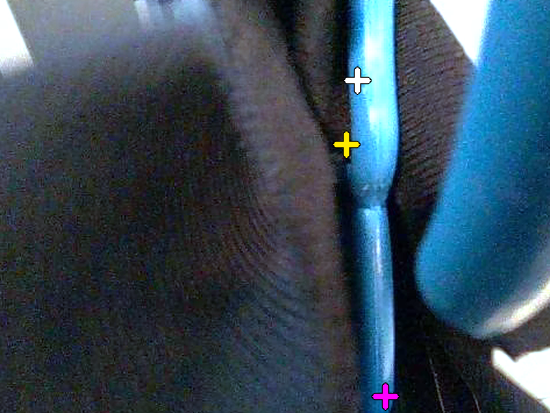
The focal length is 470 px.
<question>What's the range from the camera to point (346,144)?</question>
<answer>2.7 inches from the camera.</answer>
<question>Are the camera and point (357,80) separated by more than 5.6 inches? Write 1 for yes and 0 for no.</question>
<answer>0</answer>
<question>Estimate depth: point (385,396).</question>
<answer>It's about 2.7 inches away.</answer>
